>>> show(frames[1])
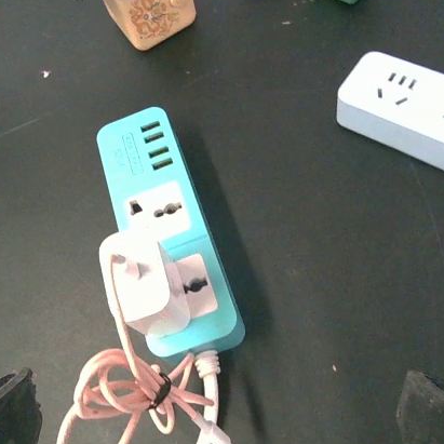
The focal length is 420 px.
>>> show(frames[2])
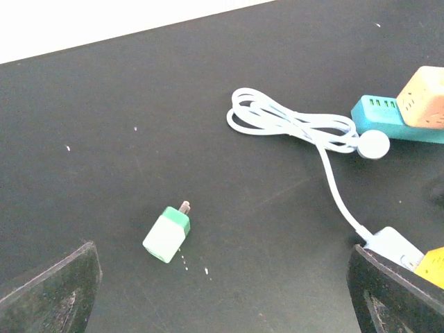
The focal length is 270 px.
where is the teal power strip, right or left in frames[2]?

right

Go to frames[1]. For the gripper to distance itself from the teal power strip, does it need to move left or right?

right

